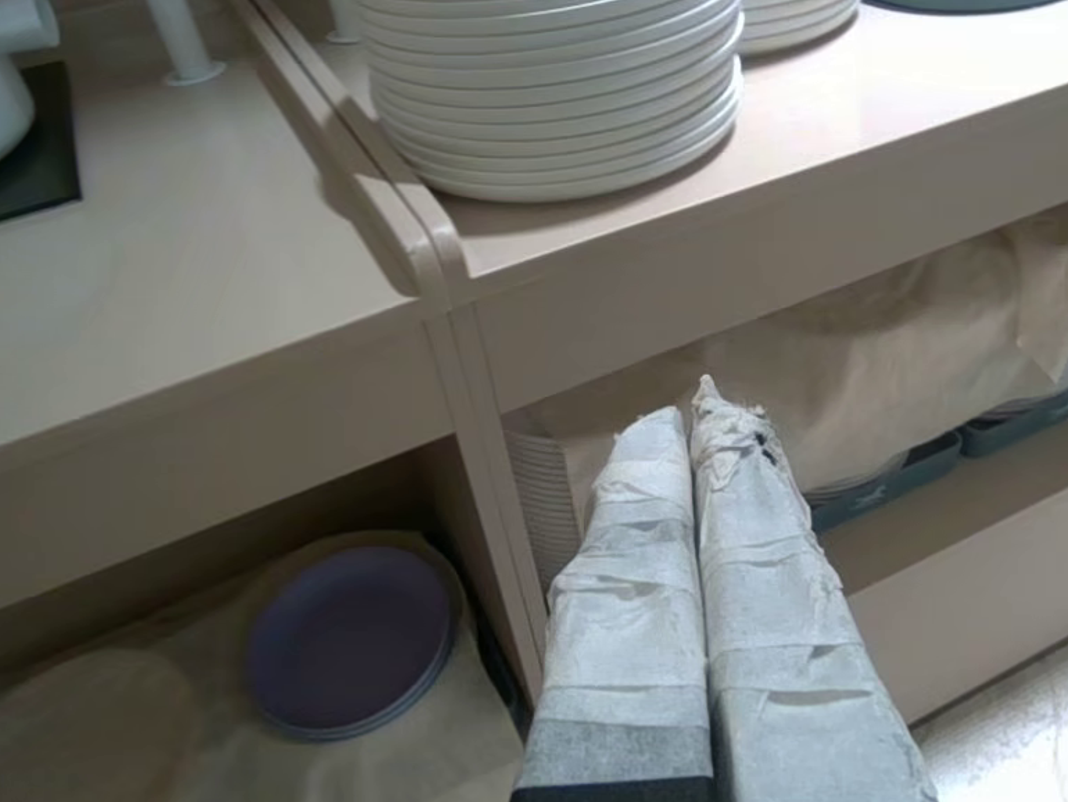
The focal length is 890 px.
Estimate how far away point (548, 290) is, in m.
0.508
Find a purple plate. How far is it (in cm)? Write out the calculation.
Location: (350, 638)
Opposite edges: (244, 690), (458, 588)
Apparent size = √((458 − 244)² + (690 − 588)²) = 237 px
True size ≈ 20.3 cm
Depth = focal length × true size / apparent size = 890 × 20.3 / 237 = 76.2 cm
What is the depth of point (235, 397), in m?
0.456
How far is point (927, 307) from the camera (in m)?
0.832
